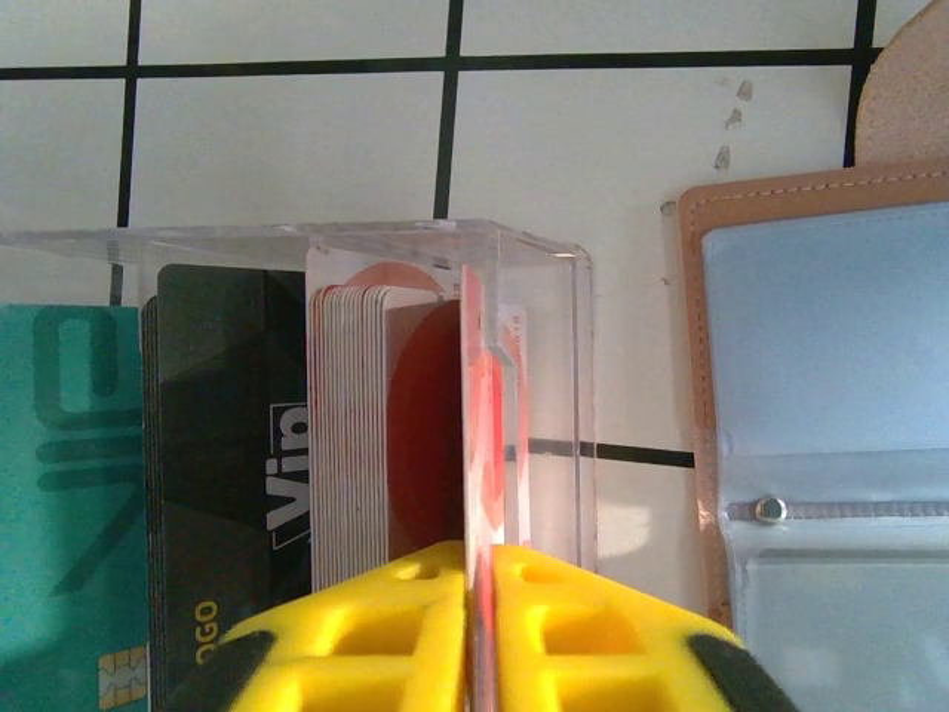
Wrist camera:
Suppose the picture is spun 180°: on which side of the black card @ (224, 447) does the teal card @ (60, 491) land, left or right?
[a] right
[b] left
-> [a]
From the camera's view, which side of the gripper, right or left, is opposite the side the teal card @ (60, 491) is on?
[a] right
[b] left
-> [a]
With x growing to the right, is centre_x minus the card holder @ (831, 386)'s x less than zero?
[a] yes
[b] no
-> [a]
Scanning this image left to right, as in English, would you reach the card holder @ (831, 386) after or before the centre?
[a] before
[b] after
-> [b]
